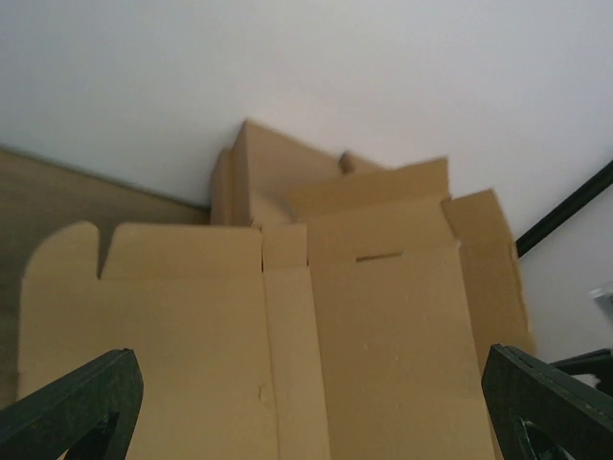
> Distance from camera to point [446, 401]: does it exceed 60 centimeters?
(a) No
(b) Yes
(a) No
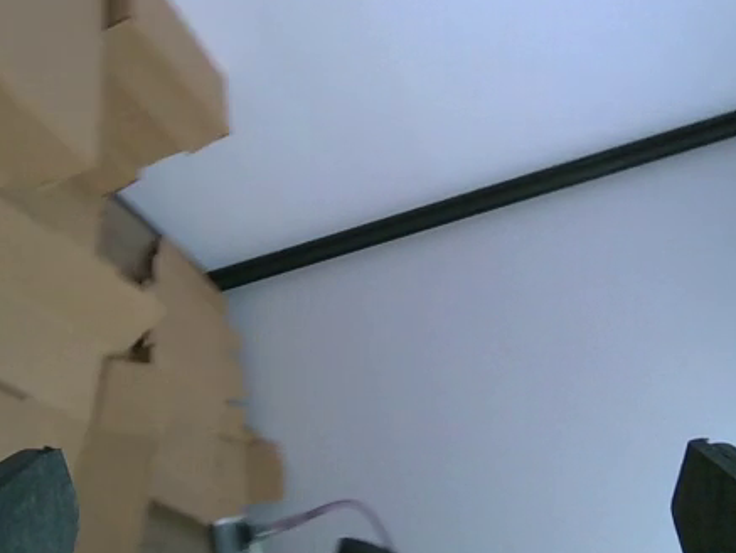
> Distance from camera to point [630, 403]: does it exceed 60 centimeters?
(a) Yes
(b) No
(a) Yes
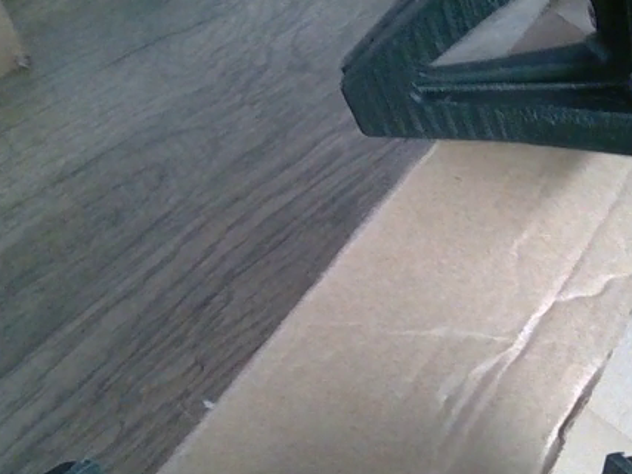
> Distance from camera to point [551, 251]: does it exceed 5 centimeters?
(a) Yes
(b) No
(a) Yes
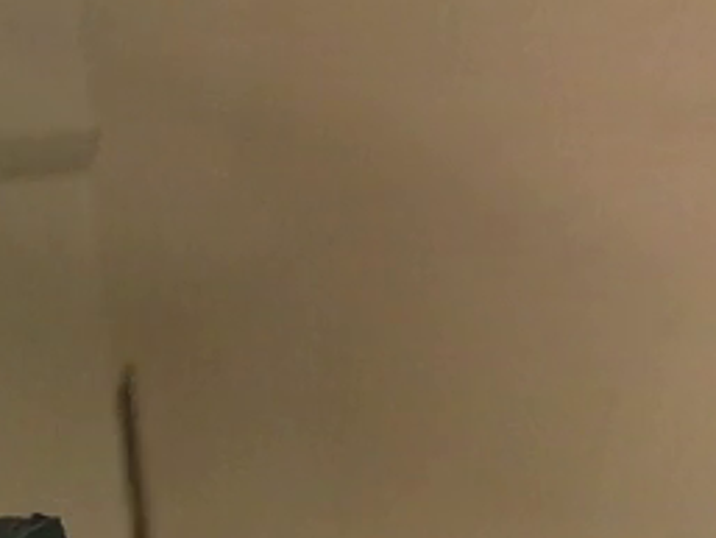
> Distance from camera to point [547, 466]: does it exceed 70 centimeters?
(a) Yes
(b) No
(b) No
